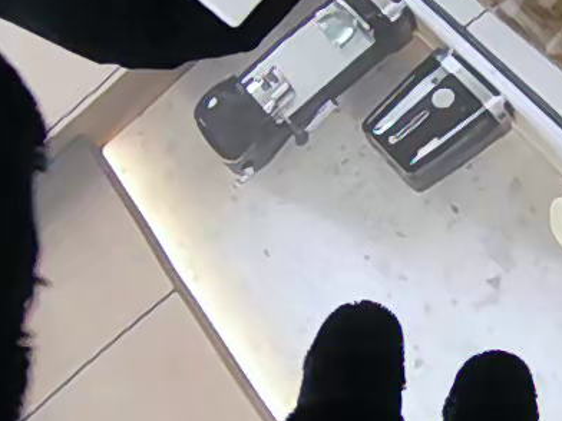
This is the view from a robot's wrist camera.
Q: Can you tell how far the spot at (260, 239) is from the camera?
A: 28.5 inches
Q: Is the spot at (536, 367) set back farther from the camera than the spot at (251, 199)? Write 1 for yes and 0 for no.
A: 0
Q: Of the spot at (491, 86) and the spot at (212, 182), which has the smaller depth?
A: the spot at (491, 86)
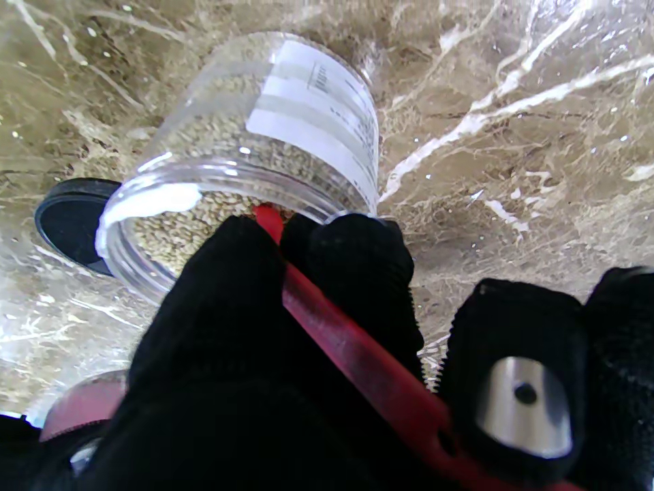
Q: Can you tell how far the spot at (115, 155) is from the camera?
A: 8.3 inches
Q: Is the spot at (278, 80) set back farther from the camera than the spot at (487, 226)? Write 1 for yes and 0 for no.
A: 0
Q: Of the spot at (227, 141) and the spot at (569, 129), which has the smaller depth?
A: the spot at (227, 141)
